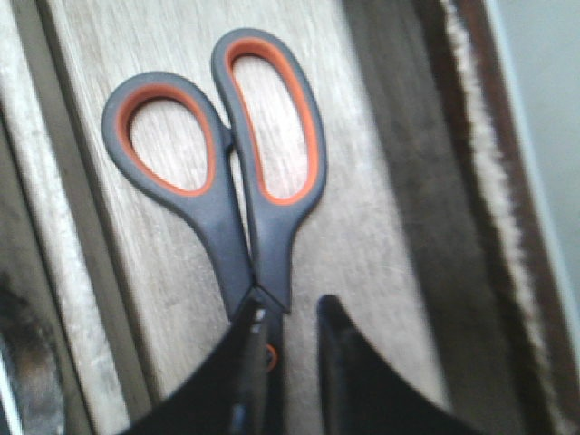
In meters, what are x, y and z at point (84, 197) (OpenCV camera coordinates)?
(-0.068, -0.004, 0.146)

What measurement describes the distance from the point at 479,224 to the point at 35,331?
0.110m

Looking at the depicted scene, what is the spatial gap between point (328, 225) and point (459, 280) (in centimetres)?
5.5

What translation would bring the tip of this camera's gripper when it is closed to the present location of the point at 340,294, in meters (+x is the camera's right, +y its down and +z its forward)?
(0.018, 0.002, 0.056)

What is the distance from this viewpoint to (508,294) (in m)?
0.105

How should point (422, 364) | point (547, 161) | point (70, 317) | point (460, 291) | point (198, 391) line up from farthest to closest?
point (422, 364) → point (460, 291) → point (70, 317) → point (547, 161) → point (198, 391)

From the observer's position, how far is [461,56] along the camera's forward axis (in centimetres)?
10.3

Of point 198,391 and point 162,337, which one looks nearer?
point 198,391

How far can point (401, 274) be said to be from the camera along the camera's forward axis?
178mm

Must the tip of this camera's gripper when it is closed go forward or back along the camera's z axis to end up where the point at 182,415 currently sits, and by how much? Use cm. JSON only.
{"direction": "back", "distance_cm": 4.9}

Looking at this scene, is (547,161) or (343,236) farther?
(343,236)

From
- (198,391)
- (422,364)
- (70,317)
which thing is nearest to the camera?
(198,391)

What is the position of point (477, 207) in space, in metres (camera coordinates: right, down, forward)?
(0.045, 0.000, 0.109)

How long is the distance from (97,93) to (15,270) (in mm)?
80

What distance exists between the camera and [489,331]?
122 millimetres

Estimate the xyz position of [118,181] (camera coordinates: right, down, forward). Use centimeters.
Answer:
(-6.3, -0.9, 16.0)

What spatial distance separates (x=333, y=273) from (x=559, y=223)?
90 mm

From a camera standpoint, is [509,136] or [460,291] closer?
[509,136]

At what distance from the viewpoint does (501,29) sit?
99 millimetres

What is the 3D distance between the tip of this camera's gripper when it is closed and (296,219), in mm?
52

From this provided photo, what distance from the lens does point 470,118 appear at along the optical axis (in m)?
0.103

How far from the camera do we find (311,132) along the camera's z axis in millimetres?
169

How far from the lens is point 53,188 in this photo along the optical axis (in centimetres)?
12.4

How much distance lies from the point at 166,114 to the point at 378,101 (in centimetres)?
8.2

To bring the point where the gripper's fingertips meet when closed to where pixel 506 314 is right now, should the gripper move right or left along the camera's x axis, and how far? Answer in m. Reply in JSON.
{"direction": "right", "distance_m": 0.051}

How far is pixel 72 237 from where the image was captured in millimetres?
124

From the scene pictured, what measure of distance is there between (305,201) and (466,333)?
7.0 centimetres
